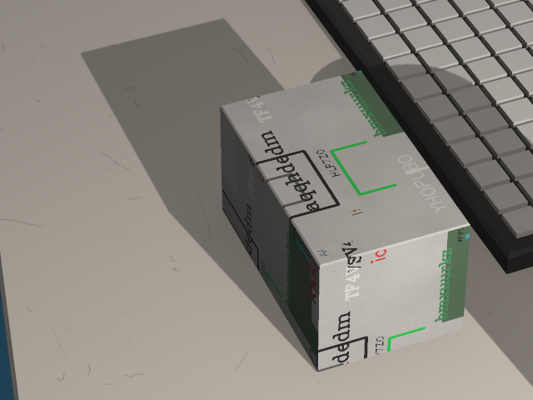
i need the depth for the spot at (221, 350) It's about 1038 mm away.
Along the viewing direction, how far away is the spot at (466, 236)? That's 1007 mm.
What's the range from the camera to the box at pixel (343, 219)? Depth: 1005 mm.
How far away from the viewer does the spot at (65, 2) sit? Around 1245 mm.
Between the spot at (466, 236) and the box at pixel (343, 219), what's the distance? roughly 57 mm
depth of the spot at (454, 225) Looks like 1002 mm.
